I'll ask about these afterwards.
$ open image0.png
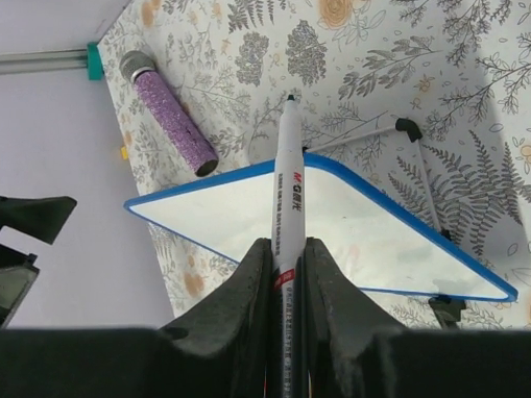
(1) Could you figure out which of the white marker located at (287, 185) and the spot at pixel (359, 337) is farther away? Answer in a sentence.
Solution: Depth comparison of the white marker located at (287, 185) and the spot at pixel (359, 337): the farther is the white marker located at (287, 185).
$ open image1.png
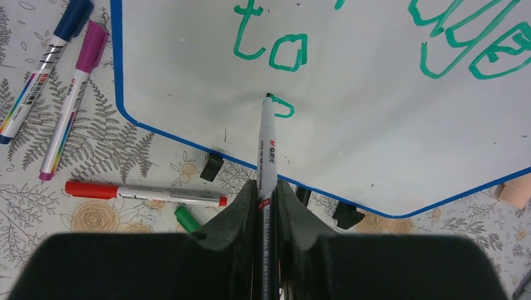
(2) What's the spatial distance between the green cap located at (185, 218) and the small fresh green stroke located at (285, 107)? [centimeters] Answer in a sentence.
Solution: The segment joining the green cap located at (185, 218) and the small fresh green stroke located at (285, 107) has a length of 14.7 cm.
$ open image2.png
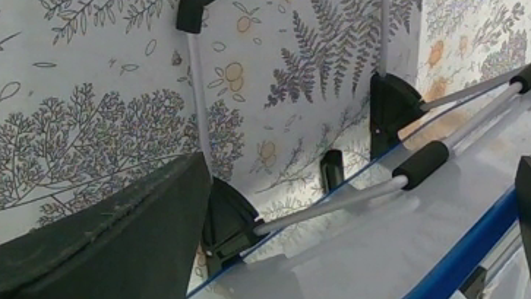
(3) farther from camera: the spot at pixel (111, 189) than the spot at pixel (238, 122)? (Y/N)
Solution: N
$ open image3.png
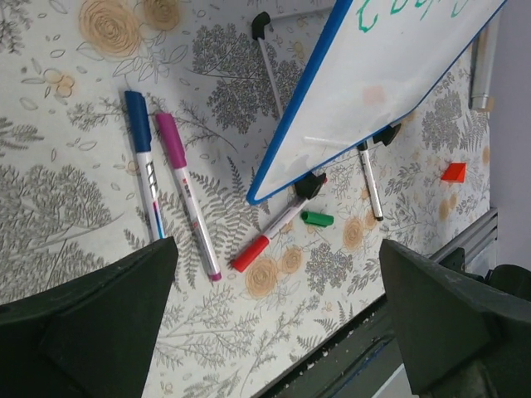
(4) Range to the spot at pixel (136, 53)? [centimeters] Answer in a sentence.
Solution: Seen from the camera, the spot at pixel (136, 53) lies at a depth of 25.4 cm.
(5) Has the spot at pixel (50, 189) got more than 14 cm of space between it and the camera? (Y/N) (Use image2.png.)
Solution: Y
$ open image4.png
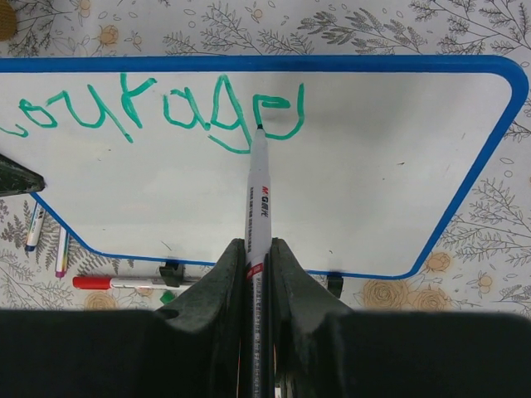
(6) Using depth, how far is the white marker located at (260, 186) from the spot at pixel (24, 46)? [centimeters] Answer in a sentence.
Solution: The straight-line distance between the white marker located at (260, 186) and the spot at pixel (24, 46) is 35.3 cm.
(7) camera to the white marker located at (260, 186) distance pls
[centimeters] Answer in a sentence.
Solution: The white marker located at (260, 186) is at a depth of 14.3 cm.
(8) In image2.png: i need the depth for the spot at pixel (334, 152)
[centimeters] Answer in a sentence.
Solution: Relative to the camera, the spot at pixel (334, 152) sits at a depth of 40.3 cm.
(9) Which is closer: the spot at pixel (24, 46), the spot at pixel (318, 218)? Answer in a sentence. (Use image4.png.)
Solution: Of the spot at pixel (318, 218) and the spot at pixel (24, 46), the one nearer the lens is the spot at pixel (318, 218).
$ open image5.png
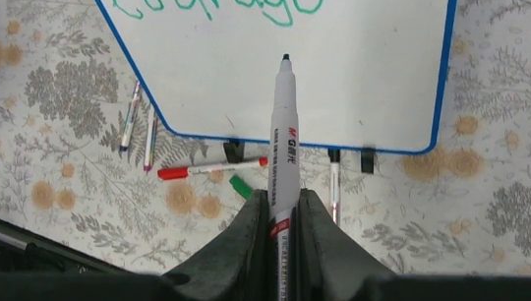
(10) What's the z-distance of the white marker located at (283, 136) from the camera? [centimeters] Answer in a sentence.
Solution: The white marker located at (283, 136) is at a depth of 14.4 cm.
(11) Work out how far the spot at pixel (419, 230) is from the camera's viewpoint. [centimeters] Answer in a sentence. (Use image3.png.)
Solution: From the lens, the spot at pixel (419, 230) is about 54.9 cm away.
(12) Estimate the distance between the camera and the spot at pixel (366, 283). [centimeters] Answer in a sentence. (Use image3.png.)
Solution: The photo places the spot at pixel (366, 283) at a depth of 46.5 cm.
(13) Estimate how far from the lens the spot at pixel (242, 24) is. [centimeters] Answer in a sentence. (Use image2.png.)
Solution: The camera sees the spot at pixel (242, 24) at a depth of 30.7 cm.
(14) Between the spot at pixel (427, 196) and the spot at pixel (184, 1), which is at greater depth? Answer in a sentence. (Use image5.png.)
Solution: Measured from the camera, the farther of the spot at pixel (427, 196) and the spot at pixel (184, 1) is the spot at pixel (427, 196).
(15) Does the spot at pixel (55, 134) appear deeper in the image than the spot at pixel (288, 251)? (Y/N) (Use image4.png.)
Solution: Y
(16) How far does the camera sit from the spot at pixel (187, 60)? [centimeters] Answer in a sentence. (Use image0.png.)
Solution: The z-distance from the camera to the spot at pixel (187, 60) is 62.5 cm.
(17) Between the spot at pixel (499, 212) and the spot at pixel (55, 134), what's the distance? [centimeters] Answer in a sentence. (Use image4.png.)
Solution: Going straight from the spot at pixel (499, 212) to the spot at pixel (55, 134) covers 35.0 cm.
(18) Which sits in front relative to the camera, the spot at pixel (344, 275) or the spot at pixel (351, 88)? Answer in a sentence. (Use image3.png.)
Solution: In the depth comparison of the spot at pixel (344, 275) and the spot at pixel (351, 88), the closer one is the spot at pixel (351, 88).
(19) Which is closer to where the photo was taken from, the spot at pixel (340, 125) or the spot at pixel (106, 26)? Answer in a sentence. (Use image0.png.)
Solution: Looking at the spot at pixel (340, 125) and the spot at pixel (106, 26), the camera sits closer to the spot at pixel (340, 125).
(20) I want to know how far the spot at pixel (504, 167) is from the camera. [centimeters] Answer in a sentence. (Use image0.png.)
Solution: Looking through the camera, the spot at pixel (504, 167) is about 31.7 cm away.
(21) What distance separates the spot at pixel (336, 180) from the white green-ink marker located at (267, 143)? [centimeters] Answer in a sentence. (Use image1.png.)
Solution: The segment joining the spot at pixel (336, 180) and the white green-ink marker located at (267, 143) has a length of 12.7 cm.
